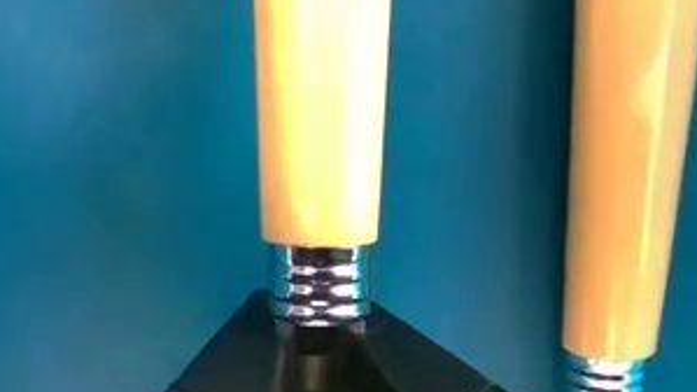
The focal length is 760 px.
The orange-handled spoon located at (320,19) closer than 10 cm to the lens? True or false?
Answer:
true
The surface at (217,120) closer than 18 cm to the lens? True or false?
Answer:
true
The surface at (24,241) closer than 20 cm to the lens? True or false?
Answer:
true
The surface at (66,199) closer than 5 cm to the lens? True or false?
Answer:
false
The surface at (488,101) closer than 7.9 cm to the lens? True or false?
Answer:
false
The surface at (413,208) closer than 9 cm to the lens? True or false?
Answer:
false
